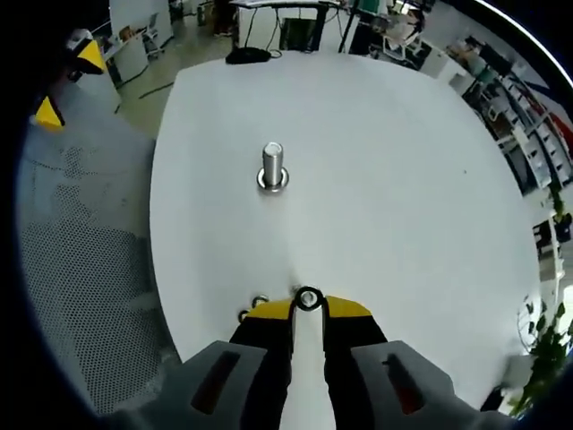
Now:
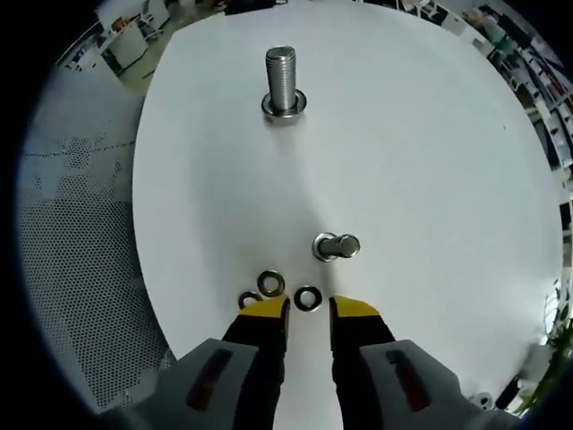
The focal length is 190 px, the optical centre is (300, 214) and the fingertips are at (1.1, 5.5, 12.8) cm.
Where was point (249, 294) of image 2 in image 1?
[246, 312]
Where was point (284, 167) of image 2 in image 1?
[271, 228]
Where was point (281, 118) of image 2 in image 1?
[270, 191]
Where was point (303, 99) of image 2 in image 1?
[286, 176]
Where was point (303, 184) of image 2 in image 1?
[285, 242]
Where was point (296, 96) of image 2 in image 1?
[282, 173]
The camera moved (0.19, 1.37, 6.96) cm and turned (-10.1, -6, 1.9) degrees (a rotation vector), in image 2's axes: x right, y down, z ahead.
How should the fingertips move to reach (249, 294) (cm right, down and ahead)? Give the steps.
Same point in image 1: (246, 312)
Lens distortion: too large to triangulate
Depth ~ 12.4 cm
Right of the camera ~ -3.6 cm
Down from the camera ~ 5.7 cm
From the fingertips = (right, down, depth) - fingertips = (-3.6, 5.7, 12.4) - (1.1, 5.5, 12.8) = (-4.7, 0.2, -0.4) cm
If I closed now, would that point be between the fingertips? maybe
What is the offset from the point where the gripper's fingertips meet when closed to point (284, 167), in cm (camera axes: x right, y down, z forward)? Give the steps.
Same point in image 1: (271, 228)
Lens distortion: small
With the camera's turn undone = (271, 228) rotated by (10.1, 6, -1.9) degrees = (291, 195)
Parallax in y = 195 - 167 = 28 px
Pixels from centre = 195 - 214 = -19 px
Depth = (focal length * move down - pixels from centre * move ahead) / parallax = (190 * 1.37 - (-19) * 6.96) / 28 = (260.3 - (-132.24)) / 28 = 392.54 / 28 = 14.0 cm
Right of the camera = (x - centre x) * depth / focal length = (284 - 300) * 14.0 / 190 = -1.2 cm
Down from the camera = (y - centre y) * depth / focal length = (167 - 214) * 14.0 / 190 = -3.5 cm
From the fingertips = (right, down, depth) - fingertips = (-1.2, -3.5, 14.0) - (1.1, 5.5, 12.8) = (-2.3, -9.0, 1.2) cm
If I closed now, would that point be between the fingertips? no
